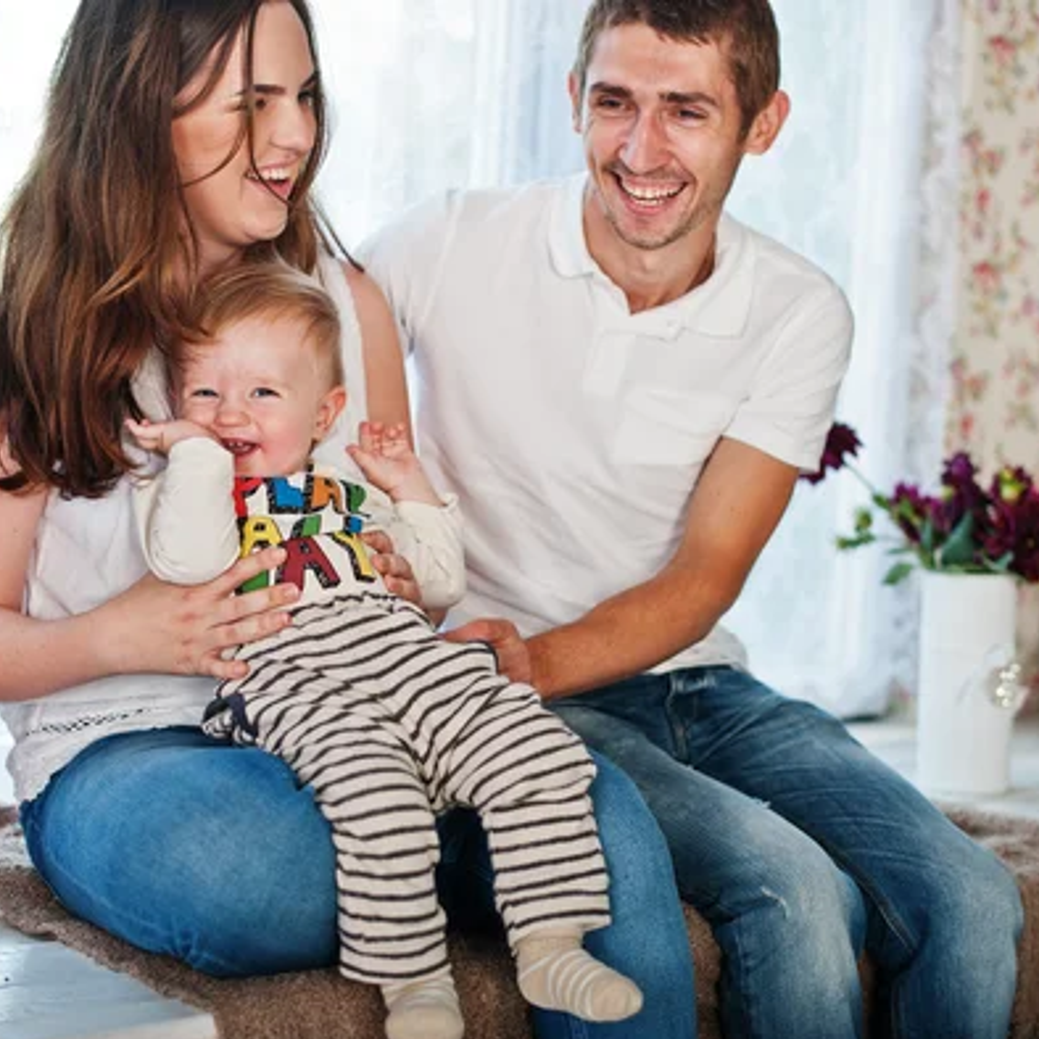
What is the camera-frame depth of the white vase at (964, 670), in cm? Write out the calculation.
Edge pixels: (974, 574), (968, 796)
Actual span across the line of sight ≈ 34.6 cm
Apparent span = √((974 − 968)² + (796 − 574)²) = 222 px
Focal length ≈ 2030 px
Depth = focal length × actual span ÷ apparent span = 2030 × 34.6 ÷ 222 = 316.4 cm
